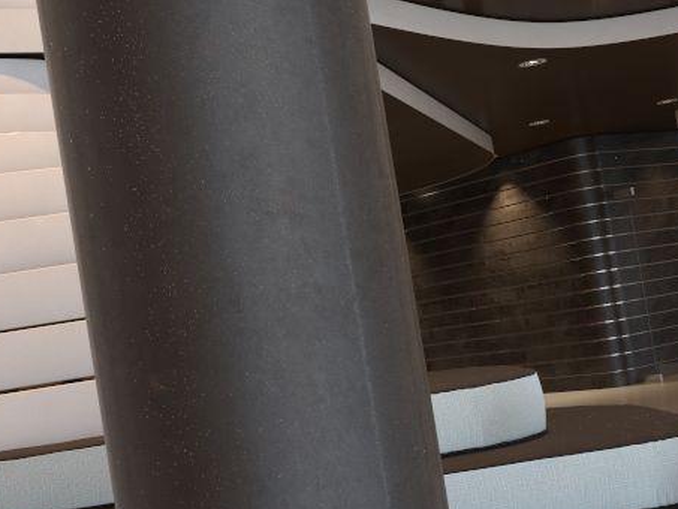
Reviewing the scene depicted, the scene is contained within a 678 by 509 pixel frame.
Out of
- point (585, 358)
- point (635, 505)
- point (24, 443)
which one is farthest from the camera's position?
point (585, 358)

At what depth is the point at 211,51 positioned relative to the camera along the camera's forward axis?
1.34m

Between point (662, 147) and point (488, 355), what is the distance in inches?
127

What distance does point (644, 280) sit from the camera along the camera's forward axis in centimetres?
1415

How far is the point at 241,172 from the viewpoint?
1339 mm

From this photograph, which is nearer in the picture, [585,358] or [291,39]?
[291,39]

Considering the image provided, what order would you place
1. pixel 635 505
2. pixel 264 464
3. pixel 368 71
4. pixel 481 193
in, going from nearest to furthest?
pixel 264 464, pixel 368 71, pixel 635 505, pixel 481 193

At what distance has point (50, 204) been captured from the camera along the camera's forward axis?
14.4 feet

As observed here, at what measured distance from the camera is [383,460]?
1366 mm

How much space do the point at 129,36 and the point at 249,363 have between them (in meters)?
0.36

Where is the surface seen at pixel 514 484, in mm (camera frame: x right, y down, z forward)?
(420, 553, 3175)

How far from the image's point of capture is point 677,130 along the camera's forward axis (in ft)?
44.7

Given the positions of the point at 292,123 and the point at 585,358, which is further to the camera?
the point at 585,358

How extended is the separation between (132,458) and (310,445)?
7.9 inches

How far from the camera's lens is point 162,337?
1.35m

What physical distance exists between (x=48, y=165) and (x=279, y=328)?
355 centimetres

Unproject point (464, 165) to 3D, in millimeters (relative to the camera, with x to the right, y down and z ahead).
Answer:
(1278, -904, 13605)

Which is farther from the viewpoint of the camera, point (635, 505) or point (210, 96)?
point (635, 505)

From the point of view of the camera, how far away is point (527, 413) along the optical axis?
139 inches

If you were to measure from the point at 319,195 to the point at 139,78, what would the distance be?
8.6 inches

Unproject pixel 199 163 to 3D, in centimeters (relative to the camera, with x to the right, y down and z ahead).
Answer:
(-14, -9, 134)

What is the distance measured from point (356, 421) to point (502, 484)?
190 cm

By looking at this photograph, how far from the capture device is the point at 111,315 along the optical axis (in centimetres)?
139
